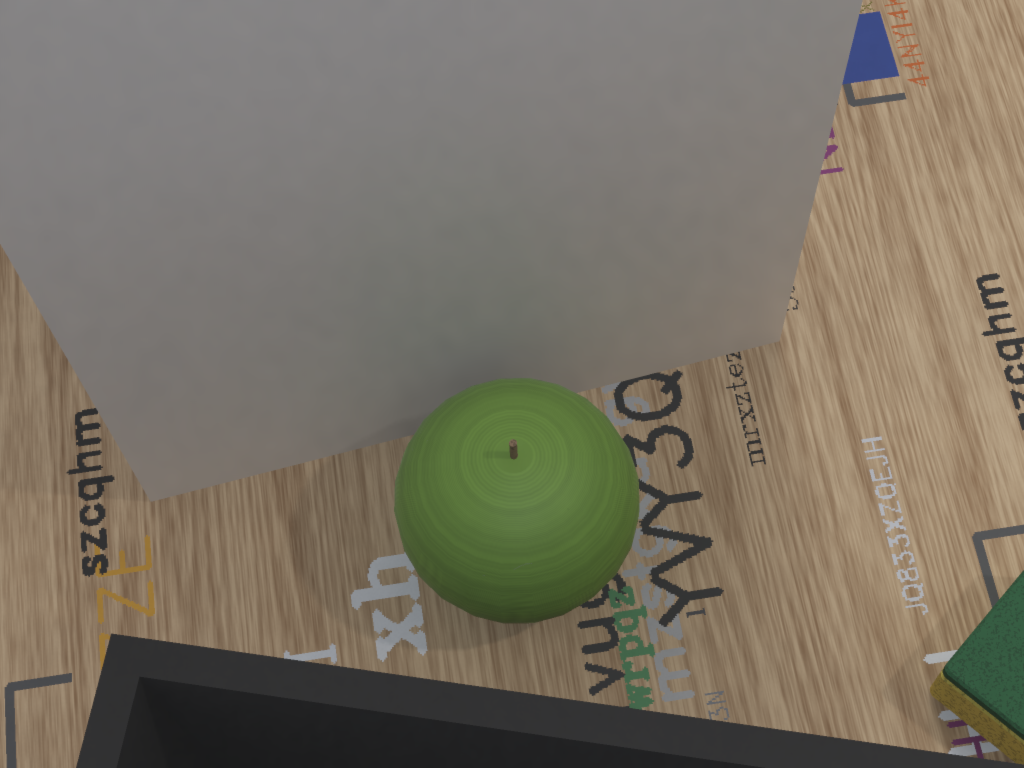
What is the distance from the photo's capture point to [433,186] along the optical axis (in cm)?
49.4

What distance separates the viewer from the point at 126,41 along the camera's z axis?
1.328ft

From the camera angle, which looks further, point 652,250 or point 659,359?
point 659,359

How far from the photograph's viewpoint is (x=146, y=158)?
0.447m

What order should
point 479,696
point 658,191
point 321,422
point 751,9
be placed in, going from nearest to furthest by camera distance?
point 479,696 < point 751,9 < point 658,191 < point 321,422

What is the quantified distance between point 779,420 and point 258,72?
0.916 ft

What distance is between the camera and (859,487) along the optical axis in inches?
24.63

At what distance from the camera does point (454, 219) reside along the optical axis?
51.3cm

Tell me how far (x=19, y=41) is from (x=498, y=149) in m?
0.142

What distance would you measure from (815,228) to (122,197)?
30.6 cm

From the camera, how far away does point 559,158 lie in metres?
0.499

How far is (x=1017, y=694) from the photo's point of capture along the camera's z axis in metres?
0.562

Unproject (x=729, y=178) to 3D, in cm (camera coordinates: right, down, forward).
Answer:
(6.7, -6.3, 53.5)

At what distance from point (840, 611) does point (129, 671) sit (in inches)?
11.96

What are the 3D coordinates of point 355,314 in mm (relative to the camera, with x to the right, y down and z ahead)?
(-49, -22, 548)

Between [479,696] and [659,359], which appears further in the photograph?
[659,359]

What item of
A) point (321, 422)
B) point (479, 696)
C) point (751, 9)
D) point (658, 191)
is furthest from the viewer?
point (321, 422)

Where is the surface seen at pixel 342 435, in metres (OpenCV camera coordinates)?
(-0.061, 0.018, 0.624)

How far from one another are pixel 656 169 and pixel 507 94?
7.1 centimetres

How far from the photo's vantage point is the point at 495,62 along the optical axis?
45.0 centimetres

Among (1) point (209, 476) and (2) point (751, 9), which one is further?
(1) point (209, 476)

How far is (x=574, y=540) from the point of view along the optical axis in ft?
1.809

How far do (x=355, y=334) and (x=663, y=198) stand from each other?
0.355 ft
